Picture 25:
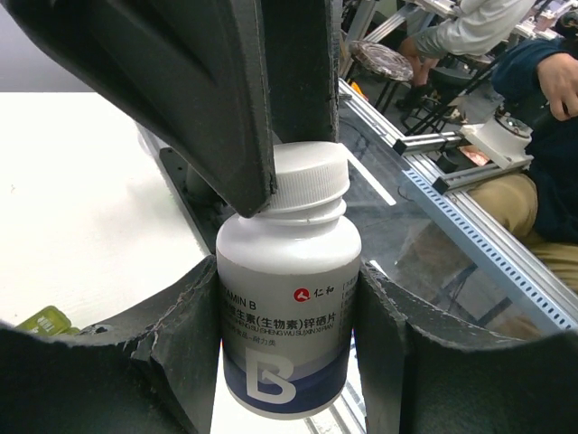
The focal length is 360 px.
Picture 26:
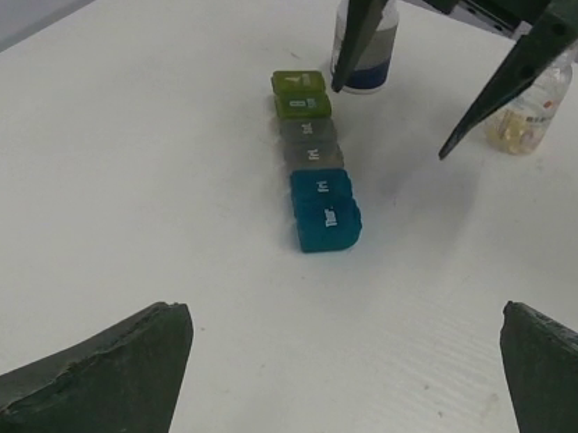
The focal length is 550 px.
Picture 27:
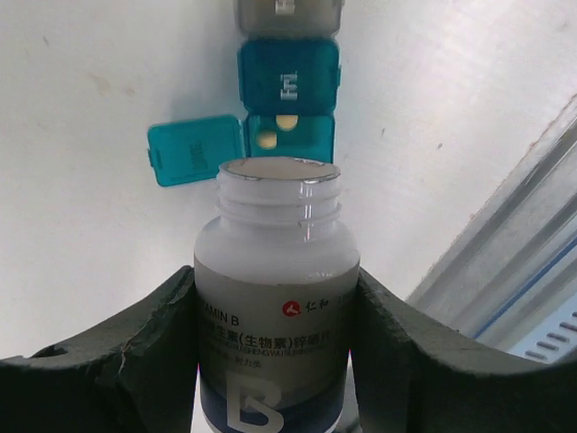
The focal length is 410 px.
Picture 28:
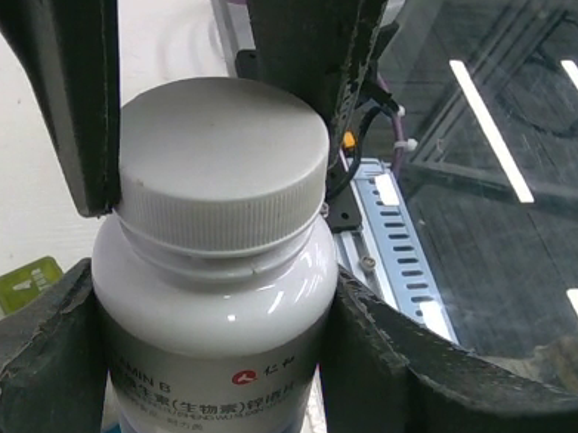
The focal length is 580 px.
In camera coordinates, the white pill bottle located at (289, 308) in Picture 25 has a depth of 109 mm.
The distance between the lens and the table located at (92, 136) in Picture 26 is 425 mm.
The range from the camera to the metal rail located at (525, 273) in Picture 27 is 244 mm.
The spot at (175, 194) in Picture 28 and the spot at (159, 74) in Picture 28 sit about 444 mm from each other.
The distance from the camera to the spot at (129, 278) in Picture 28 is 103 mm.
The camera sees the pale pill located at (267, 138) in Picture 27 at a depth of 177 mm.
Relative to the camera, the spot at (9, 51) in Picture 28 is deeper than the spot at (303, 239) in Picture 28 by 366 mm.
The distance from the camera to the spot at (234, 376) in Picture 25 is 125 mm.
